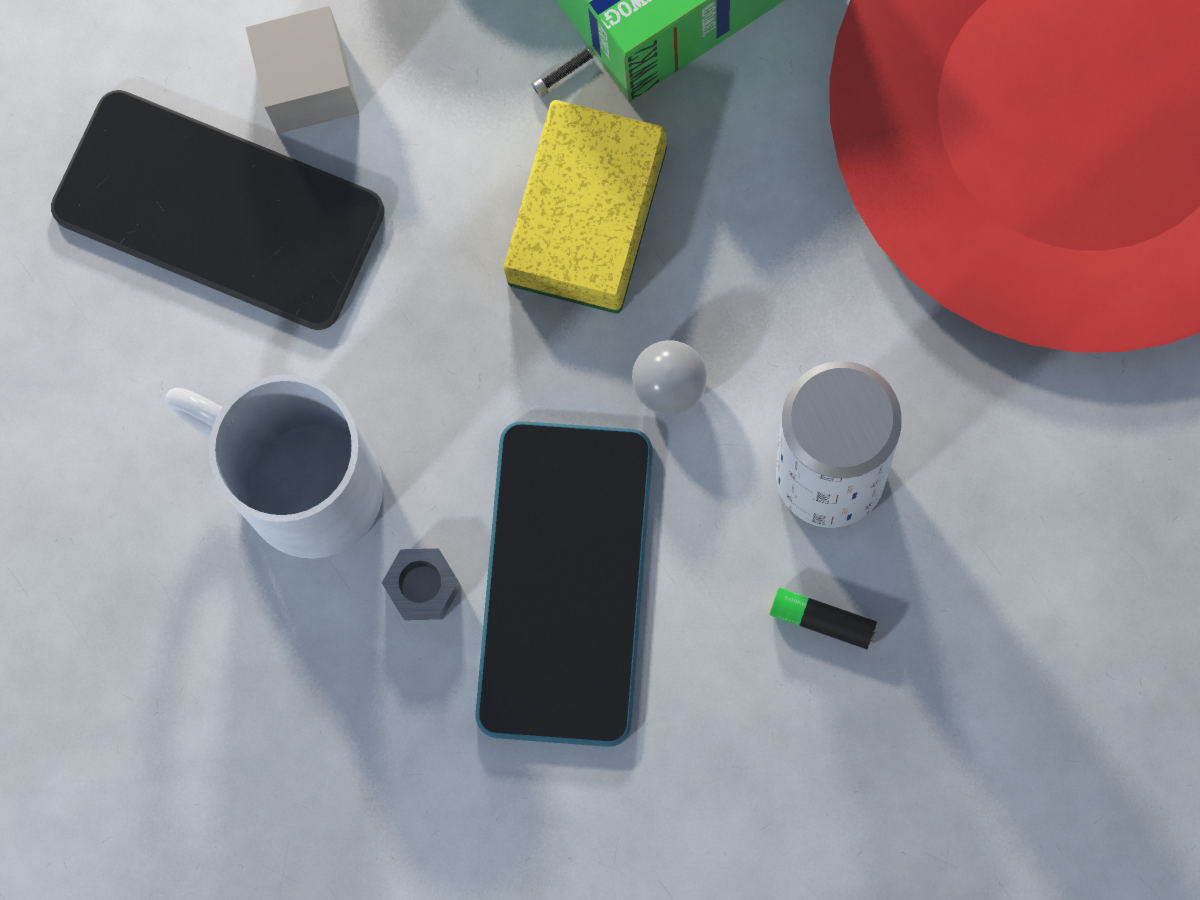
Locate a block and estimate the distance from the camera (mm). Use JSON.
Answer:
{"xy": [302, 70], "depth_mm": 1421}

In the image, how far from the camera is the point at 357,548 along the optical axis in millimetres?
1415

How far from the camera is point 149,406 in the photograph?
1.433 m

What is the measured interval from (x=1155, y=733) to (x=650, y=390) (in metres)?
0.290

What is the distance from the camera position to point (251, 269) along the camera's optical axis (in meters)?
1.437

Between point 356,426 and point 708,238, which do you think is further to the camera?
point 708,238

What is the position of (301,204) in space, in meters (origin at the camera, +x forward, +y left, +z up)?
(1.443, 0.148, 0.122)

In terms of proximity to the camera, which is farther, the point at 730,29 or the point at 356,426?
the point at 730,29

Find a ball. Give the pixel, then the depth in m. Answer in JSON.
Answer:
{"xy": [669, 377], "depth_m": 1.389}

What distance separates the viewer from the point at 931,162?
1436mm

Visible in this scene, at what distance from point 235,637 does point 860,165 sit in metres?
0.383

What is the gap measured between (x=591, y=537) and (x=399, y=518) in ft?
0.312

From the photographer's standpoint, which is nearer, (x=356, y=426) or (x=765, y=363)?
(x=356, y=426)

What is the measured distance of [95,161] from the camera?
1451mm

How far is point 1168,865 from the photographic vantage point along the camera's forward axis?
4.492 feet

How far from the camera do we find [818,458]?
127.9 cm

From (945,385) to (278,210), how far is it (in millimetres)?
341

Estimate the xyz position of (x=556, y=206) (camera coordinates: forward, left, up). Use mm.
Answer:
(1414, 21, 119)

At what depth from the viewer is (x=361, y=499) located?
136.4cm
